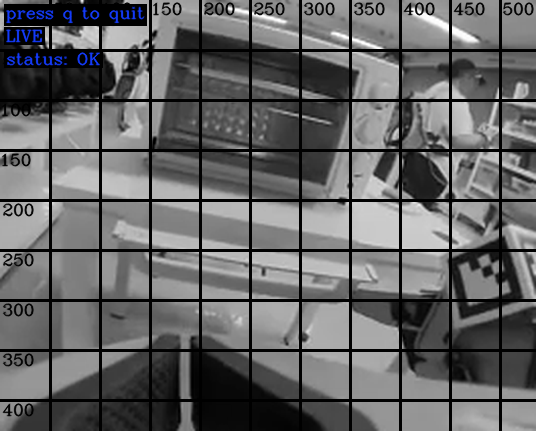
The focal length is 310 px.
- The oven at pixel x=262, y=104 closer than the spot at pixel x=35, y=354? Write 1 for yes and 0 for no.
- 1
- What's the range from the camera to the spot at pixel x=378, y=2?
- 394.2 centimeters
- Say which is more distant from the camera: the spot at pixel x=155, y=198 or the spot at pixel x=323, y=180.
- the spot at pixel x=323, y=180
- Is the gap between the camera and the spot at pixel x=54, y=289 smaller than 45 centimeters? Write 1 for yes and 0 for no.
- 0
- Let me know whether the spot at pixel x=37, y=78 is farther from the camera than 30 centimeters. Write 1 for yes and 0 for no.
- 1
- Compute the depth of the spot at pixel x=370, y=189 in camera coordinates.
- 80.0 centimeters
